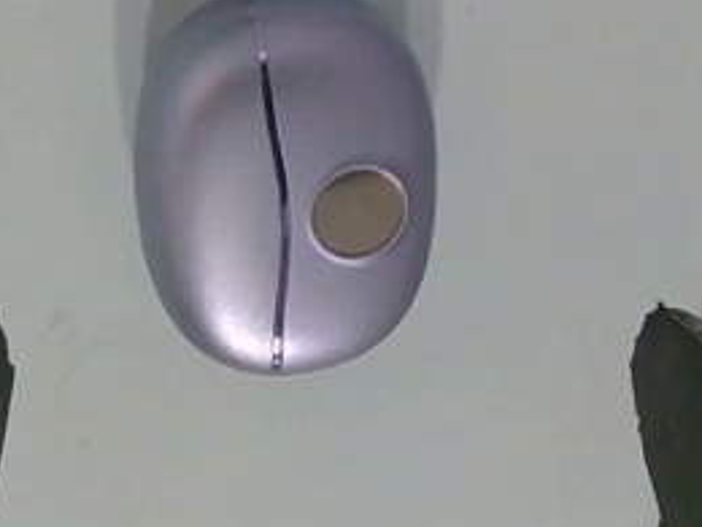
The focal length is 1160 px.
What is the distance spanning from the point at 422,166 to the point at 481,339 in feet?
0.185

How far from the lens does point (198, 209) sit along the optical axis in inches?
6.86

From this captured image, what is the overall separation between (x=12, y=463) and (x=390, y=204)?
8.8 cm

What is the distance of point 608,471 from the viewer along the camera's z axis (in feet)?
0.821

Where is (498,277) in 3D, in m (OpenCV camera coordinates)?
(0.028, 0.002, 0.221)

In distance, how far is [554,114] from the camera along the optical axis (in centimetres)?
20.9

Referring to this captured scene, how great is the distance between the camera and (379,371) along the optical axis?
224 mm

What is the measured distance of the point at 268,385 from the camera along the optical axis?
21.8 centimetres

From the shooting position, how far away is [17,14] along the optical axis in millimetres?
176

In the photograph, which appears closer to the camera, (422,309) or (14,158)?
(14,158)

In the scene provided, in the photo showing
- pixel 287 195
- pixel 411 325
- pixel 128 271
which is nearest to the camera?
pixel 287 195

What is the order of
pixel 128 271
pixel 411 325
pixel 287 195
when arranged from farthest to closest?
1. pixel 411 325
2. pixel 128 271
3. pixel 287 195

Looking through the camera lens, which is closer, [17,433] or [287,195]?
[287,195]

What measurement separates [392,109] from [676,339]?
0.061m

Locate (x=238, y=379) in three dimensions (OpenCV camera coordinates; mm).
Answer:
(-21, 21, 216)

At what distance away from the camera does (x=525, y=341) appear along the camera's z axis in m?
0.230

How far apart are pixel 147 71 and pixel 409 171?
1.79 inches

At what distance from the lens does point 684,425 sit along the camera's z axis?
0.428 ft

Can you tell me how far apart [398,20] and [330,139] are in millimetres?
32

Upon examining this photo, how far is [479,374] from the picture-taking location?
0.230 meters

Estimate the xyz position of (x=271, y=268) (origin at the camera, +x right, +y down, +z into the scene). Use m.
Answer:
(-0.012, 0.001, 0.179)

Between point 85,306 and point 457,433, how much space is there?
8.0 cm

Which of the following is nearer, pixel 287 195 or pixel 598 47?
pixel 287 195
